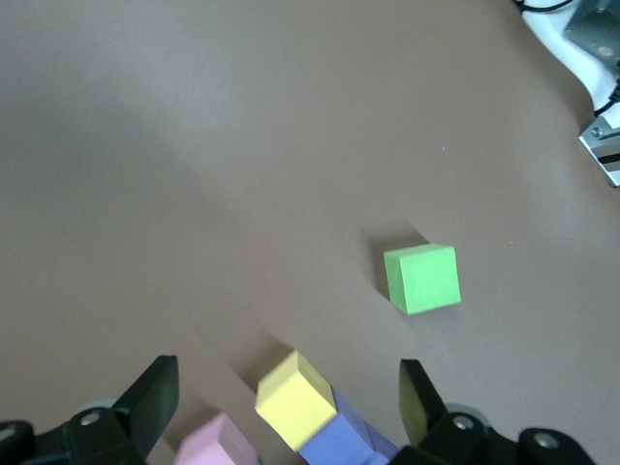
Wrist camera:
Euclidean distance, fingertips → the yellow block at pixel 295,402? I need it in centimetres.
Straight-line range from the fingertips to the yellow block at pixel 295,402: 24cm.

Euclidean distance, fingertips → the pink block at pixel 218,443? I need it in centimetres.
Straight-line range from the fingertips to the pink block at pixel 218,443: 27cm.

Euclidean distance, fingertips → the purple block at pixel 343,443? I need it in centimetres.
Straight-line range from the fingertips to the purple block at pixel 343,443: 27cm.

